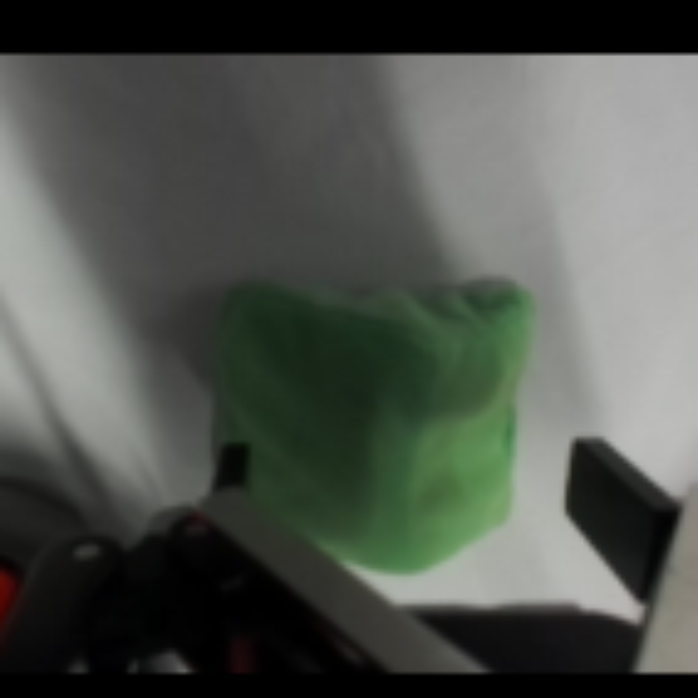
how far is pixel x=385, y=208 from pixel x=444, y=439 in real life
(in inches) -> Just about 3 in.
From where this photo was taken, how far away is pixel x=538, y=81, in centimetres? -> The camera is 18 cm from pixel x=538, y=81.
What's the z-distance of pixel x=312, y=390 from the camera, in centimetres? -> Its depth is about 15 cm.
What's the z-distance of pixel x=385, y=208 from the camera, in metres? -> Pixel x=385, y=208 sits about 0.18 m away.
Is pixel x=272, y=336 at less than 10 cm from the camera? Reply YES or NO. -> NO
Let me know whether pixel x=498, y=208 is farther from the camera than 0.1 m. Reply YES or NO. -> YES
